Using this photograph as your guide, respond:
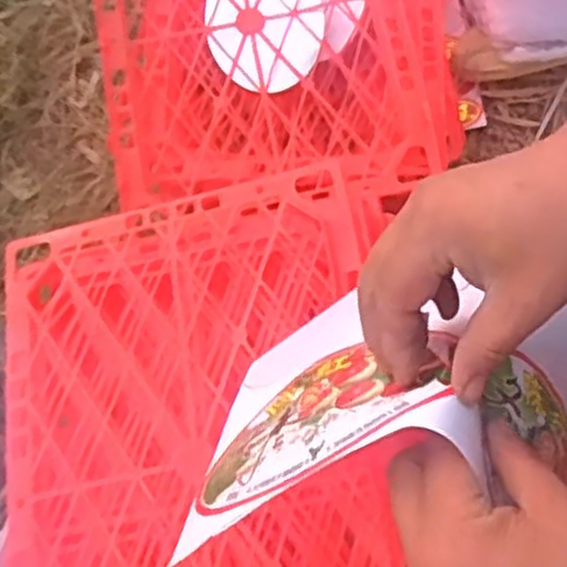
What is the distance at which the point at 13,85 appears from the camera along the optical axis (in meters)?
0.888

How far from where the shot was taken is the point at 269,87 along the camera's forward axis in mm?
756

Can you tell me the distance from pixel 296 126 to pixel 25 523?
0.398m

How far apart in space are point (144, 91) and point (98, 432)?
0.314 m

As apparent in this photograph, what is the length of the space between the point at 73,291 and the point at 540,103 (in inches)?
20.08

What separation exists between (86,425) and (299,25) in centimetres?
40.6

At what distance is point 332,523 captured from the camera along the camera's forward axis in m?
0.599

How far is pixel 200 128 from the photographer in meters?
0.779

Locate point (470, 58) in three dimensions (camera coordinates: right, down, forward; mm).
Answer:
(198, -238, 821)

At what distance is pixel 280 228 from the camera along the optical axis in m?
0.640

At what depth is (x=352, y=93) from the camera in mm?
786

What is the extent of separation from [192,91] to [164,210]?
0.158 m

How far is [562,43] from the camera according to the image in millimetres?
802

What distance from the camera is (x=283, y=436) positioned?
16.67 inches

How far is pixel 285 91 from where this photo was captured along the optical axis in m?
0.753

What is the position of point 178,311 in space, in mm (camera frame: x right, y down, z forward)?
(-77, 19, 633)

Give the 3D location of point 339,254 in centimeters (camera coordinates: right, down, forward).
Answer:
(4.4, -2.4, 63.0)

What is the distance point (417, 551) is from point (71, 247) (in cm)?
42.2
